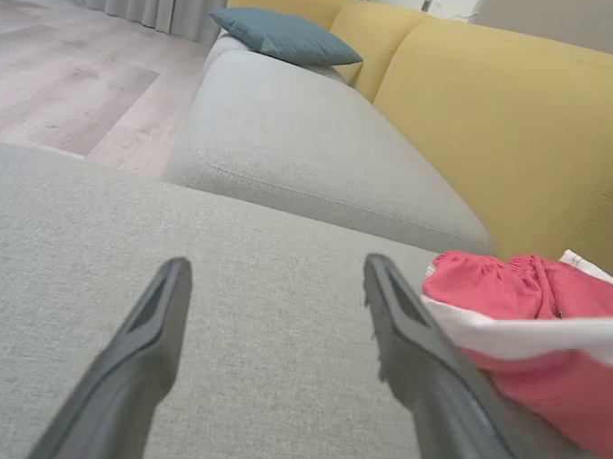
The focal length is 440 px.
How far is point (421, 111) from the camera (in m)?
1.249
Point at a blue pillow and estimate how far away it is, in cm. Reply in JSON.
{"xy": [284, 36], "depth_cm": 163.2}
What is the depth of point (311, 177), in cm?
67.6
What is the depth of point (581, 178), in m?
0.665
